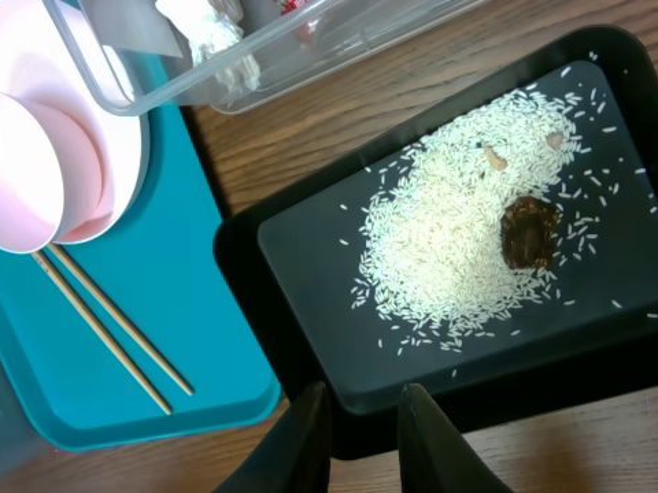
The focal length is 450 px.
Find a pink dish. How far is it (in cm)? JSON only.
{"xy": [17, 151], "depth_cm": 36.7}
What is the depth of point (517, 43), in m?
0.252
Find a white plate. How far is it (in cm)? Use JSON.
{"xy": [14, 60], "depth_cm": 35.1}
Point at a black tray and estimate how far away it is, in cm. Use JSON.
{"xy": [590, 354], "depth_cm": 27.7}
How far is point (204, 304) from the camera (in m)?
0.359
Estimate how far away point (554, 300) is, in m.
0.277
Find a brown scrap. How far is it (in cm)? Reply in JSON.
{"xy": [528, 221], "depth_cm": 26.3}
